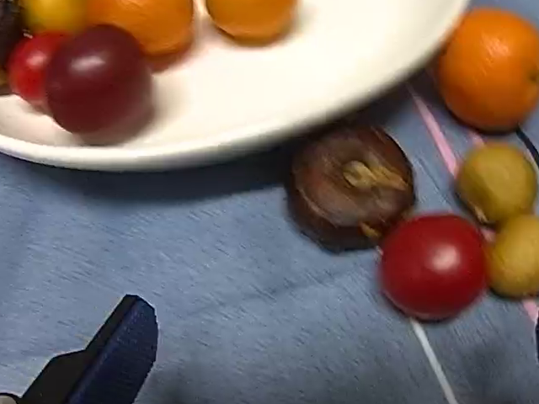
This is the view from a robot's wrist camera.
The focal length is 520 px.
[request] Set the gripper width for the red tomato: how wide is it? Reply in plain English.
[reply] The physical width of the red tomato comes out to 1.2 inches.
[request] Of the two, the red tomato and the white plate, which is closest to the camera? Reply in plain English.
[reply] Looking at the red tomato and the white plate, what sits nearer the lens is the red tomato.
